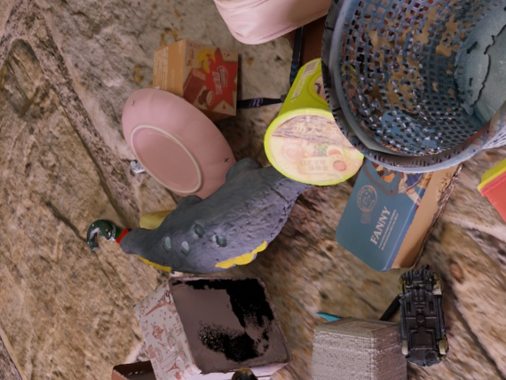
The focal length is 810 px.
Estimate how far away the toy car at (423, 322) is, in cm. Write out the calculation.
Endpoints: (417, 267), (428, 366)
True size ≈ 10.8 cm
Apparent size = √((428 − 417)² + (366 − 267)²) = 100 px
Depth = focal length × true size ÷ apparent size = 810 × 10.8 ÷ 100 = 87.5 cm
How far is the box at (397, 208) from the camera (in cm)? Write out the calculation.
Endpoints: (337, 241), (460, 166)
True size ≈ 15.9 cm
Apparent size = √((460 − 337)² + (241 − 166)²) = 144 px
Depth = focal length × true size ÷ apparent size = 810 × 15.9 ÷ 144 = 89.4 cm
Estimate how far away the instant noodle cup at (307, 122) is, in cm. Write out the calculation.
Endpoints: (300, 67), (350, 178)
True size ≈ 13.9 cm
Apparent size = √((350 − 300)² + (178 − 67)²) = 122 px
Depth = focal length × true size ÷ apparent size = 810 × 13.9 ÷ 122 = 92.3 cm
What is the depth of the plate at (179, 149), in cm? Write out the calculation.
Endpoints: (125, 102), (223, 182)
True size ≈ 17.6 cm
Apparent size = √((223 − 125)² + (182 − 102)²) = 127 px
Depth = focal length × true size ÷ apparent size = 810 × 17.6 ÷ 127 = 112.3 cm
